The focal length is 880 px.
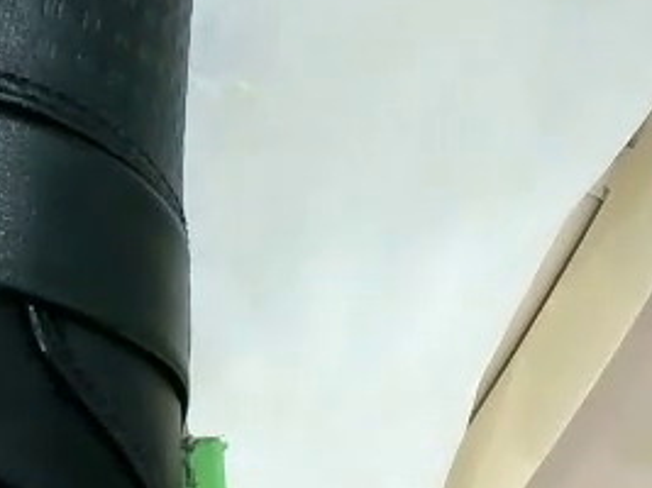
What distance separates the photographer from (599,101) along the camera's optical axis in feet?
1.097

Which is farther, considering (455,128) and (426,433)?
(426,433)

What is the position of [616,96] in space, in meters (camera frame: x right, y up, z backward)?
(0.115, 0.056, -0.333)

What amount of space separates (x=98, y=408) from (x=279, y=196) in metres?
0.198

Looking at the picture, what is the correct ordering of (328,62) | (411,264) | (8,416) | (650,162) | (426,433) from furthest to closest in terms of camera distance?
(426,433), (650,162), (411,264), (328,62), (8,416)

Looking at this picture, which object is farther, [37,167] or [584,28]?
[584,28]

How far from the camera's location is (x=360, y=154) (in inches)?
11.77

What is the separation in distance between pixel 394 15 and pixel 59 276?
0.658 ft

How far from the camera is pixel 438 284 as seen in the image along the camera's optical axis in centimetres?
35.9

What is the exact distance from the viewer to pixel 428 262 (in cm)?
34.8

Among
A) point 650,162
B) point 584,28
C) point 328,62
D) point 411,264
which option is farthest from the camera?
point 650,162

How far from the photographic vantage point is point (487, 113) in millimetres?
319

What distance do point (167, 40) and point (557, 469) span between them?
1.263 ft

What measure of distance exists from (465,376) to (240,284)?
145mm

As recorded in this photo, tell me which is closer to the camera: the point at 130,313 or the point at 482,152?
the point at 130,313

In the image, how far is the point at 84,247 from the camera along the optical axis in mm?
99

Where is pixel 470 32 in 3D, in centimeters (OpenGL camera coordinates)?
(5.0, 7.0, -29.1)

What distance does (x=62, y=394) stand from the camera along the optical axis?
0.094 m

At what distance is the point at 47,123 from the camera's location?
0.100 meters

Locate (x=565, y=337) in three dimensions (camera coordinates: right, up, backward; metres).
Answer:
(0.111, -0.043, -0.399)

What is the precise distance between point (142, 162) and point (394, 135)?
196mm

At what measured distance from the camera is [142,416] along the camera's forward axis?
4.06 inches

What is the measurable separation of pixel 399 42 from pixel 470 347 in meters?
0.164
